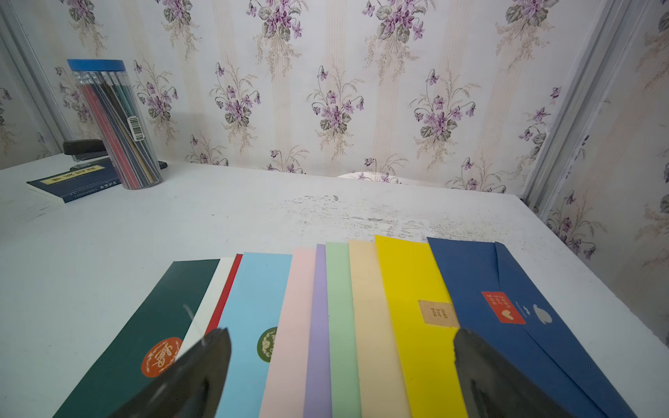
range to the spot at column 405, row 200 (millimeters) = 442
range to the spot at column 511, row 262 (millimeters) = 305
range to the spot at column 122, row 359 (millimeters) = 194
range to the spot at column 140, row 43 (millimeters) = 527
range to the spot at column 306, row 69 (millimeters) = 485
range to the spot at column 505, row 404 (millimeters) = 69
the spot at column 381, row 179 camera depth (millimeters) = 556
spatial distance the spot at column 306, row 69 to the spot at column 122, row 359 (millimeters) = 497
